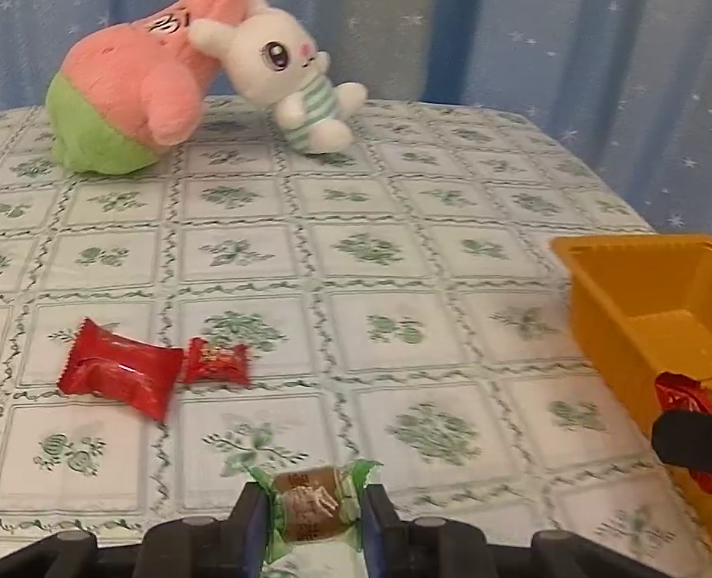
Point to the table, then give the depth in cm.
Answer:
[410, 194], 53.5 cm

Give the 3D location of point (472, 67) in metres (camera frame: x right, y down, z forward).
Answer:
(0.181, -0.344, 0.831)

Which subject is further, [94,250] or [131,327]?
[94,250]

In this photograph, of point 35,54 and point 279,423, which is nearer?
point 279,423

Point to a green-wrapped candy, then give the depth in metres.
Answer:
(313, 507), 0.132 metres

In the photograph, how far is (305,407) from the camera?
1.056 feet

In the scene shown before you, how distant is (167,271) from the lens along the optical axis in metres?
0.40

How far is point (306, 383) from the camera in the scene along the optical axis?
337mm

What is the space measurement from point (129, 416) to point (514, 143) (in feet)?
1.93

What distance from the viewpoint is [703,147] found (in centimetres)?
83.4

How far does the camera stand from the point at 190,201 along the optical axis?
1.570 ft

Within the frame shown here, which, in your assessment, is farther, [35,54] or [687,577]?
[35,54]

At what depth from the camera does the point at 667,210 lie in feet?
3.03

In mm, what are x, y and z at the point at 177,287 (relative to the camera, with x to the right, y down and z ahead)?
(-123, -2, 386)

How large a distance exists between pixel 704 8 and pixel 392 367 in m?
0.82

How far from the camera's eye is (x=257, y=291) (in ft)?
1.29

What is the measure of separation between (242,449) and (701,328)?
40.8 centimetres

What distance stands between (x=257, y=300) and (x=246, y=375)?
7.5 cm

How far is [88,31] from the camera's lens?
2.551ft
